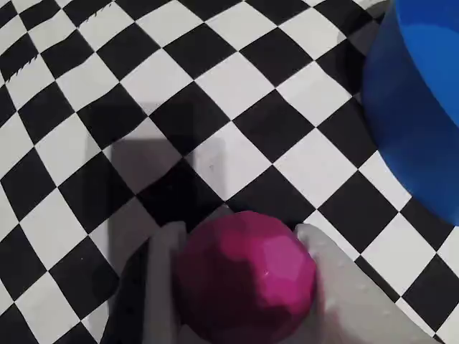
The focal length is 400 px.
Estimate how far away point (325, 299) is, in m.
0.082
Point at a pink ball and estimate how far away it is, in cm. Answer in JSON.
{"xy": [244, 272], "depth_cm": 8.1}
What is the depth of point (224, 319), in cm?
8.1
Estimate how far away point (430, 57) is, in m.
0.149
